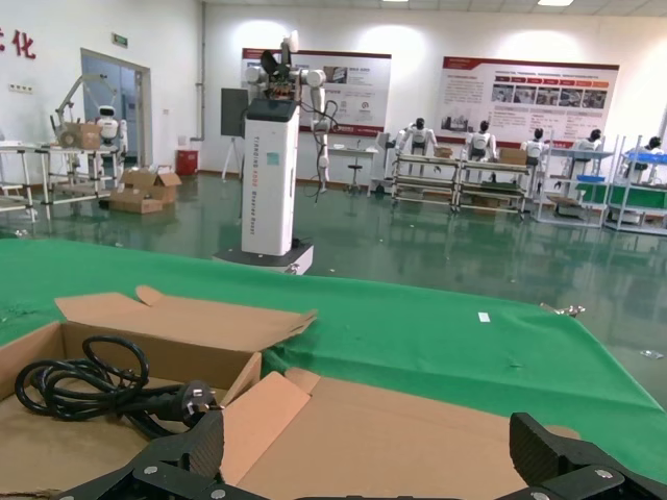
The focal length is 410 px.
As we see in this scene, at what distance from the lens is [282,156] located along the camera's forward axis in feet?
8.123

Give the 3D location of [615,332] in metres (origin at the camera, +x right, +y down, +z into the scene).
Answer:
(1.741, 0.501, 2.516)

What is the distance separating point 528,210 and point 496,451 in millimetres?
5985

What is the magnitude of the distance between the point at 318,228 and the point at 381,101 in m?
2.922

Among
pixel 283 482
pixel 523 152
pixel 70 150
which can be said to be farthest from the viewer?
pixel 523 152

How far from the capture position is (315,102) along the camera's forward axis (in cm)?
264.8

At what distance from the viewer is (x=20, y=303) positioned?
624 millimetres

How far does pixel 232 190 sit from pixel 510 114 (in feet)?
14.158

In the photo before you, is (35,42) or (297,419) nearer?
(297,419)

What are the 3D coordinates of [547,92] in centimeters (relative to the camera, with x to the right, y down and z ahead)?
(307.1, -232.5, 586.4)

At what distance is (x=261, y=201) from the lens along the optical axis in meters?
2.553

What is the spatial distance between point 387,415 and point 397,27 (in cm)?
673.7

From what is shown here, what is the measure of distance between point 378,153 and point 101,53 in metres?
4.023

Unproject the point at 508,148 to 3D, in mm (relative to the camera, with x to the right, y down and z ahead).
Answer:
(2456, -1484, 5793)

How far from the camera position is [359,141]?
649.6 centimetres

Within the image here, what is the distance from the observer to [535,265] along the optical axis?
374.3 cm

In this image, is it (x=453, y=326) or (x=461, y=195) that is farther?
(x=461, y=195)

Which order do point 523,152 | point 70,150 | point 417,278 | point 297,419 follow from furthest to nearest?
point 523,152 → point 70,150 → point 417,278 → point 297,419

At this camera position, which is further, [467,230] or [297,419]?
[467,230]

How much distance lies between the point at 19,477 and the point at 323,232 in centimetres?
403.7

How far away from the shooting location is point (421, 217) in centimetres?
531.3

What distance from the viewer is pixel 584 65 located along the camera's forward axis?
571.3 centimetres

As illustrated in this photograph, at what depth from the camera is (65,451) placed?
13.85 inches
